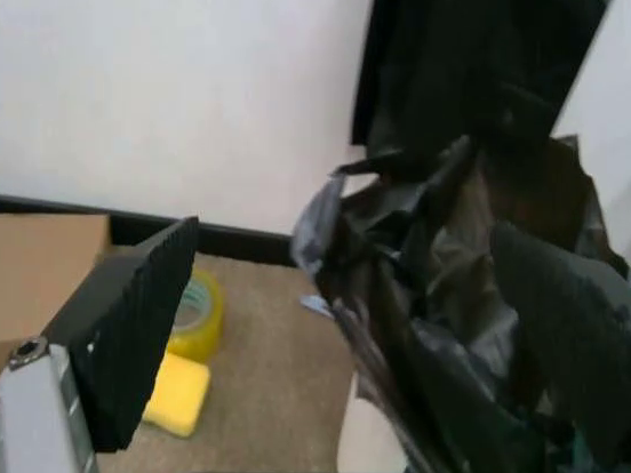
> The spot at [124, 419] is how far from the camera?
3.3 in
> Depth to the spot at [416, 418], please.
10.7 in
> The spot at [124, 419] from the spot at [118, 133], distance?
22.4 in
> So how far away from us is the spot at [311, 354] in this picture?
23.2 in
> Tell me how far into the scene the spot at [58, 217] sits, measured from the camera.
22.3 in
> Compute the depth of the spot at [250, 139] in camera coordinates.
23.2 in
> depth of the spot at [118, 133]
22.2 in
> Taking depth into account, what's the distance between the spot at [143, 194] and the spot at [311, 354]?
13.5 in
